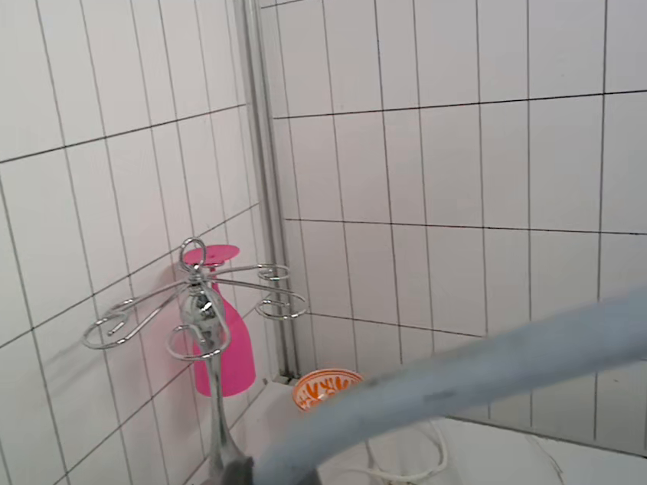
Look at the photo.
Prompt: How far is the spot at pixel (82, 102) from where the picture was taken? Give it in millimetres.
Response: Around 538 mm

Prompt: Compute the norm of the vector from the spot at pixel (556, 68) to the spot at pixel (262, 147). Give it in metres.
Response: Around 0.431 m

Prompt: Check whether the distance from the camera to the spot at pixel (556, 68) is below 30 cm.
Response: Nope

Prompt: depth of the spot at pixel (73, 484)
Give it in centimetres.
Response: Around 56.0 cm

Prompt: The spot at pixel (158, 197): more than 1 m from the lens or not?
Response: Nope

